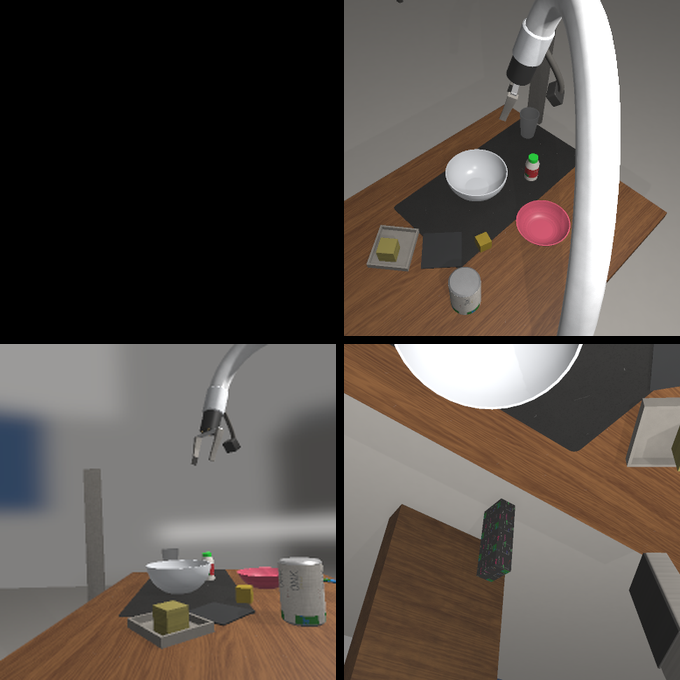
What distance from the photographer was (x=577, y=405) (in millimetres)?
499

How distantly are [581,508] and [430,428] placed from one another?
0.976 feet

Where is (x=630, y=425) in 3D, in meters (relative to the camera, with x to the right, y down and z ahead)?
(0.158, -0.116, 0.523)

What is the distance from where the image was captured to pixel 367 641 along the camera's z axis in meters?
1.699

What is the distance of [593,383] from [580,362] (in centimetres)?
3.4

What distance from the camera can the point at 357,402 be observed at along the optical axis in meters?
1.597

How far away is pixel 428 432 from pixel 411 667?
5.054 feet

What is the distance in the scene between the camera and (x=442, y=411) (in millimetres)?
516

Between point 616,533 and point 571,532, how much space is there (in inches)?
62.36

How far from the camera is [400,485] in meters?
2.034

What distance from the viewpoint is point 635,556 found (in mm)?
2474

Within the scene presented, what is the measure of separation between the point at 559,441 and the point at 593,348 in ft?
0.466

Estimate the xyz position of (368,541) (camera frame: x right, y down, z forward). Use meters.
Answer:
(-0.989, 0.206, 2.538)

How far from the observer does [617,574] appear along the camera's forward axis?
2.681 metres

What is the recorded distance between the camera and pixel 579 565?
102.89 inches

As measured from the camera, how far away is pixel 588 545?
7.881 feet

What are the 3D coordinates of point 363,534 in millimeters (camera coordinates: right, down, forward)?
(-1001, 153, 2469)
